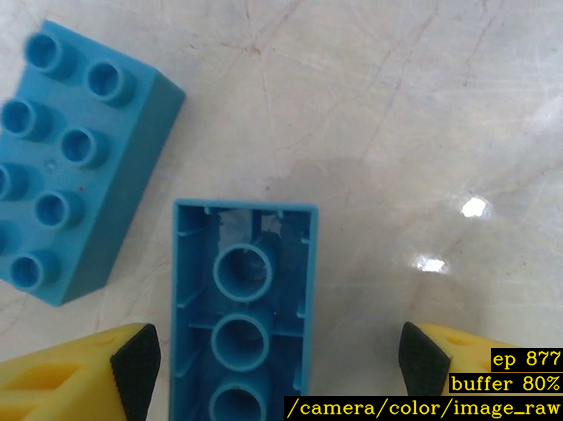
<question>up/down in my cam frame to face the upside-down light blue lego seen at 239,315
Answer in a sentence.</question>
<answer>Going by the hand-eye camera, the hand must shift toward the upside-down light blue lego seen at 239,315 up.</answer>
